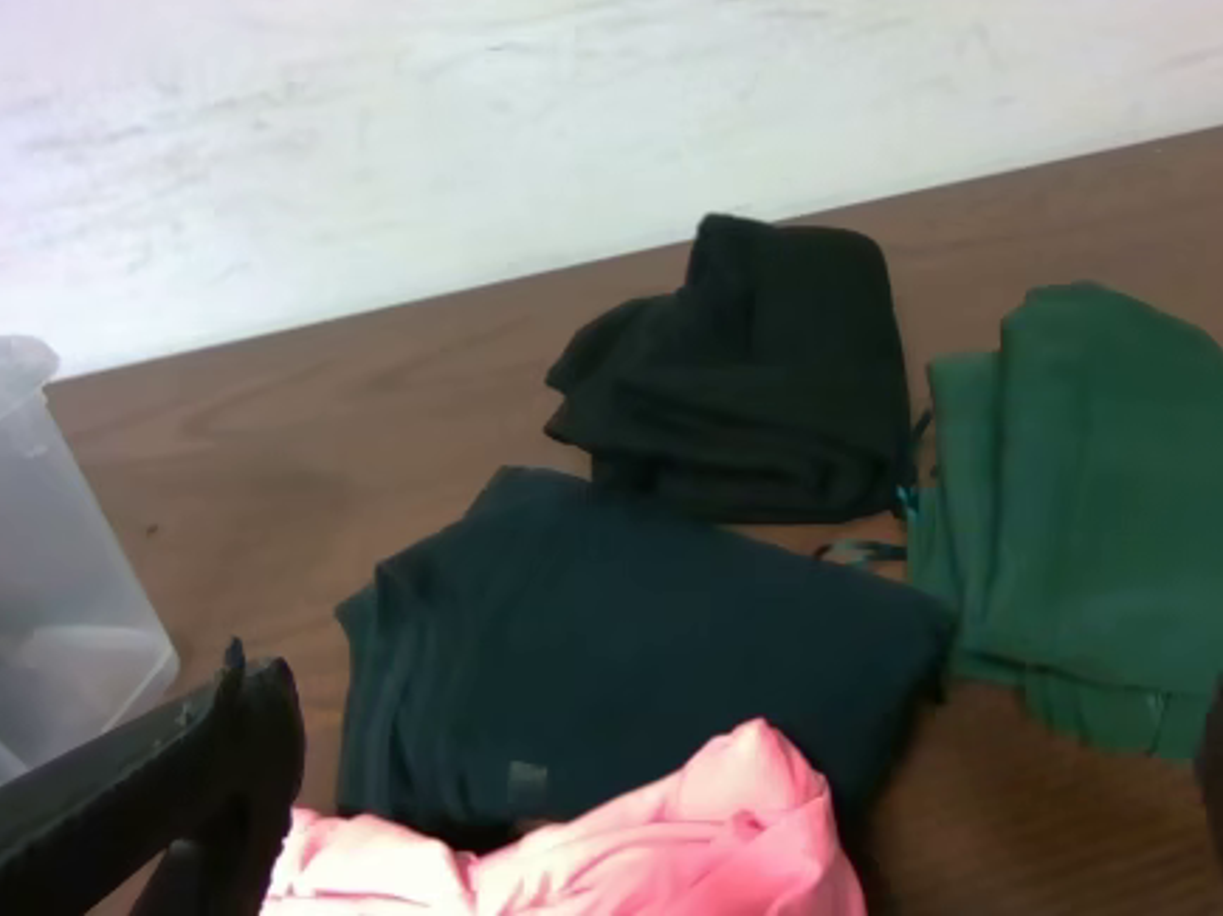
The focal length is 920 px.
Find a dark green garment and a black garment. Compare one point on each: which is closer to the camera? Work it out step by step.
Dark green garment: pixel (1145, 545), depth ≈ 26.2 cm
Black garment: pixel (734, 379), depth ≈ 35.6 cm
Compare the depths: 26.2 < 35.6
Closer to the camera: dark green garment
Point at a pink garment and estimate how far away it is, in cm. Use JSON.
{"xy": [708, 844], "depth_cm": 20.6}
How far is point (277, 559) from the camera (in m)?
0.404
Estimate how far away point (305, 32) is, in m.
0.527
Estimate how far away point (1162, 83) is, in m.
0.627
